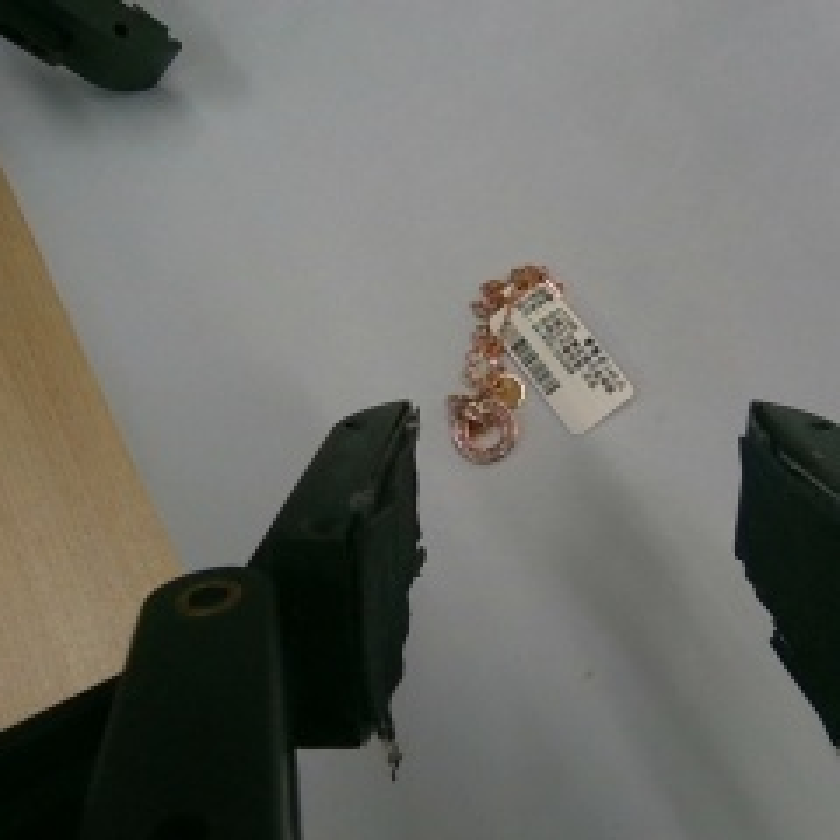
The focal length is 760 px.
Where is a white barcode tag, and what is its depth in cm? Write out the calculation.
Position in the image: (572, 369)
Edge pixels: (519, 301), (606, 415)
Apparent size = √((606 − 519)² + (415 − 301)²) = 143 px
Real size ≈ 3.0 cm
Depth = focal length × real size ÷ apparent size = 760 × 3.0 ÷ 143 = 15.9 cm
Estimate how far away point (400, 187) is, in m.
0.17
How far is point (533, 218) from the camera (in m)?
0.17
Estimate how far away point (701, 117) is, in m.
0.17
